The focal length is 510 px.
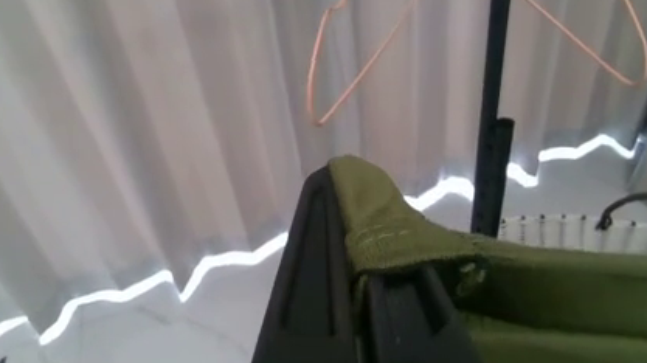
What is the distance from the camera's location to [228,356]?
1287 millimetres

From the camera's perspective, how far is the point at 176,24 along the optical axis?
112.7 centimetres

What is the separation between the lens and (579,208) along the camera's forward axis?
160.4cm

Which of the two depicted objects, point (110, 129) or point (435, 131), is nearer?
point (110, 129)

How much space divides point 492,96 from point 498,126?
4.0 centimetres

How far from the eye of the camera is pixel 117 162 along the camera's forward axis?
125.3cm

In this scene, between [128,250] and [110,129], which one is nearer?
[110,129]

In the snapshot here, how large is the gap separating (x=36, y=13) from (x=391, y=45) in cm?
84.3

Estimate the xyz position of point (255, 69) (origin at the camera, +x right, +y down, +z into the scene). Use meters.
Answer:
(-0.168, -0.279, 1.240)

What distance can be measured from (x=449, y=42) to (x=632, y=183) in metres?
0.799

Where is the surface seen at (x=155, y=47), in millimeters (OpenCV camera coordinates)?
(-387, -312, 1146)

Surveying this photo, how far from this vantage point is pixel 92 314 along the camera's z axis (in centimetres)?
144.3

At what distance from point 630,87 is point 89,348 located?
186.6cm

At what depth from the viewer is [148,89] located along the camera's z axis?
1197 millimetres

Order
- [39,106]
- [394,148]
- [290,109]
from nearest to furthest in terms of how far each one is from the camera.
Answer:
1. [39,106]
2. [290,109]
3. [394,148]

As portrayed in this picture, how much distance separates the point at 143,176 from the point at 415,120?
2.567 feet

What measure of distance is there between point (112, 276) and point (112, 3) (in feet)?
2.587

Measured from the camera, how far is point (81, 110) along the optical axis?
1165 millimetres

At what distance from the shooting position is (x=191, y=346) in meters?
1.324

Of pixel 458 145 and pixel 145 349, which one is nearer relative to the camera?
pixel 145 349

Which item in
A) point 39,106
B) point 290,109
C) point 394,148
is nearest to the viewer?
point 39,106

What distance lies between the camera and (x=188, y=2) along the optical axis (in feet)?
3.634

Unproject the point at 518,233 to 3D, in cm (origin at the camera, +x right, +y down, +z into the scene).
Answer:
(37.1, 9.9, 95.9)
